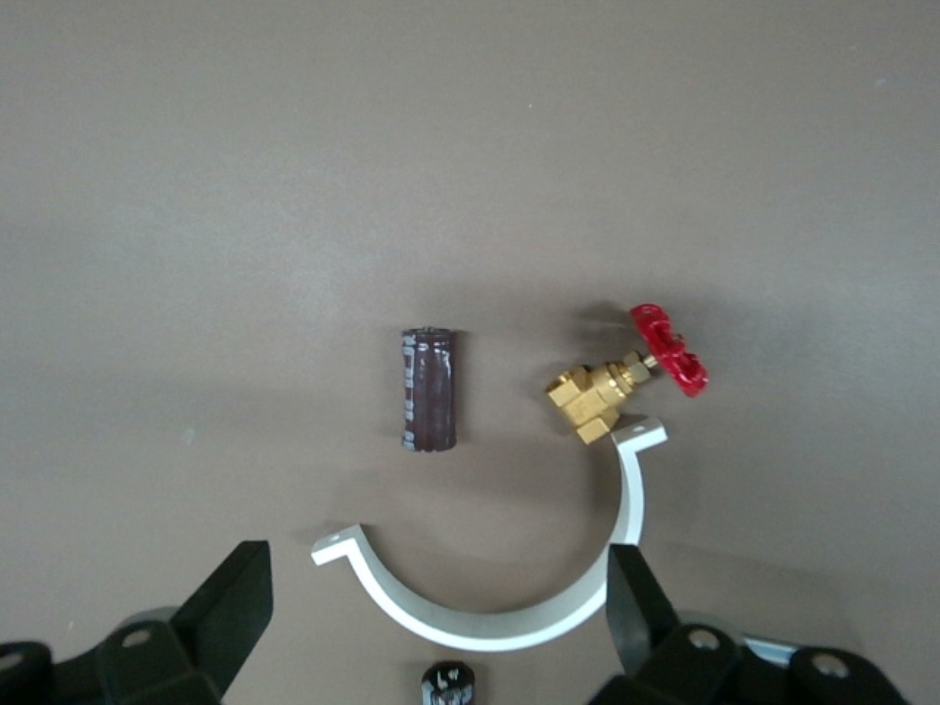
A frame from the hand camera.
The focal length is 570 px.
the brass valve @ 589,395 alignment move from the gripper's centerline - 2.7 in right / 1.3 in up
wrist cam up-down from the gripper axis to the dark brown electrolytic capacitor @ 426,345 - 2.3 in up
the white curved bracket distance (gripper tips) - 6.9 in
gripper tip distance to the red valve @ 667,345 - 6.3 in
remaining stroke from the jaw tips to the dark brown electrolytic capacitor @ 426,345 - 5.0 in
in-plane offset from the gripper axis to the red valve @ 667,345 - 4.0 in right / 2.3 in up
